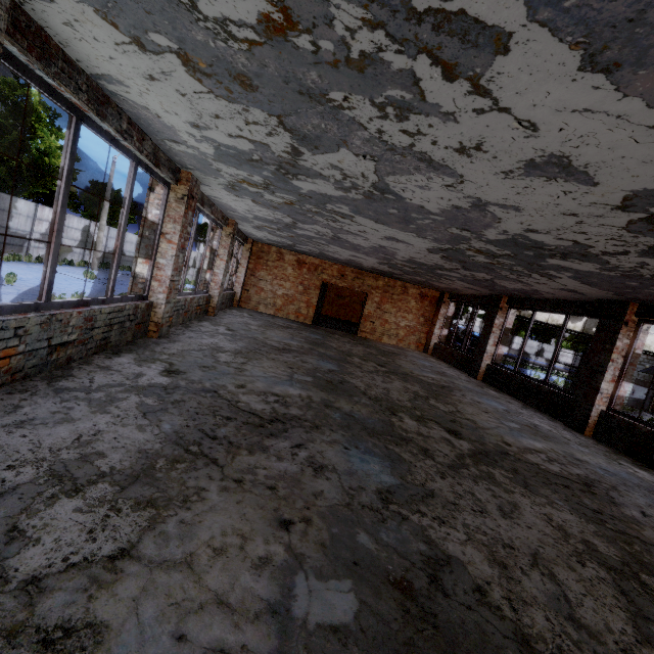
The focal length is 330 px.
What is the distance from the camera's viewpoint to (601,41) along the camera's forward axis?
1595 mm

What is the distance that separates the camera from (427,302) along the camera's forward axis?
16750 mm

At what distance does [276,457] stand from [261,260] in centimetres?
1348

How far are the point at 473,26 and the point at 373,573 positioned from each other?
127 inches

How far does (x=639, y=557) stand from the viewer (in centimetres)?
313

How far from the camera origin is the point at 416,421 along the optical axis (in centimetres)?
545

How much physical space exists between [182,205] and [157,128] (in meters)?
1.92

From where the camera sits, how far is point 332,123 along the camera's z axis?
3.01m

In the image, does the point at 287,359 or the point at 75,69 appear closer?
the point at 75,69

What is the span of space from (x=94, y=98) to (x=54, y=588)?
429cm

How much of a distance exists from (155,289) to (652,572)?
760cm

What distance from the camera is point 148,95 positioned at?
341 cm

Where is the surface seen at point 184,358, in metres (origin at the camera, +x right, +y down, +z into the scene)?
(-2.44, 0.53, 5.60)

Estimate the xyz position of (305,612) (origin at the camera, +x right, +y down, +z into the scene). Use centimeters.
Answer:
(-12, 154, 176)

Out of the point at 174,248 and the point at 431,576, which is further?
the point at 174,248

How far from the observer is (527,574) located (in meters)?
2.50

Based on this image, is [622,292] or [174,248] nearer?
[174,248]

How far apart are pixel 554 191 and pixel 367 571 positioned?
3.68 metres

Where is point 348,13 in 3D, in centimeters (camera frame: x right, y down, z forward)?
(12, -173, 181)

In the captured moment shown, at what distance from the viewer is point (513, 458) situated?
4.92m

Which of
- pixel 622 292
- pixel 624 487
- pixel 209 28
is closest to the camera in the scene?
pixel 209 28

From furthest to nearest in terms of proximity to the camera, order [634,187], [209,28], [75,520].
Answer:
[634,187]
[209,28]
[75,520]

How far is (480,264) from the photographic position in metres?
7.45
